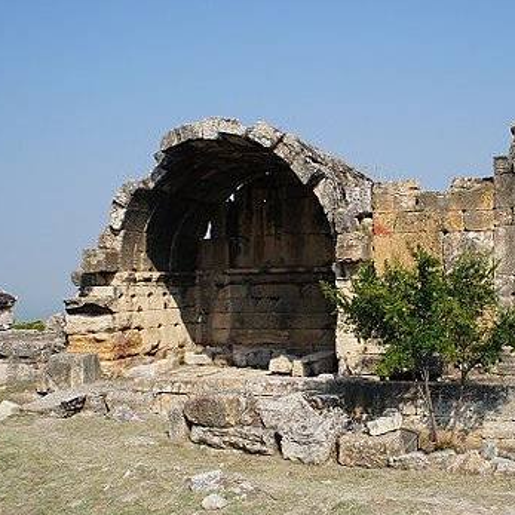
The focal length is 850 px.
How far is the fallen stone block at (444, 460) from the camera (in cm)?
902.3
